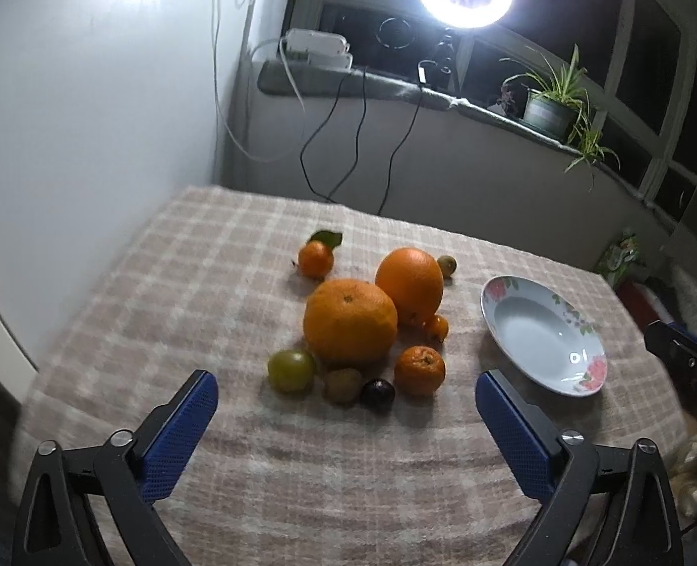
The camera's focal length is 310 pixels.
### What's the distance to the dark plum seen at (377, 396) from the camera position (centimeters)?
21 centimeters

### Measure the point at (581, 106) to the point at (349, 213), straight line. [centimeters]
66 centimeters

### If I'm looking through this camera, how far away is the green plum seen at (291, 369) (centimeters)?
21 centimeters

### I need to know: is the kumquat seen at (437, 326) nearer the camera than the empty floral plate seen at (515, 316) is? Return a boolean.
true

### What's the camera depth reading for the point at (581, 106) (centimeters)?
50 centimeters

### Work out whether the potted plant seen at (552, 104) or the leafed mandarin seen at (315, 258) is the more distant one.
the potted plant

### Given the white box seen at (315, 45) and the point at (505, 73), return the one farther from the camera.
the point at (505, 73)

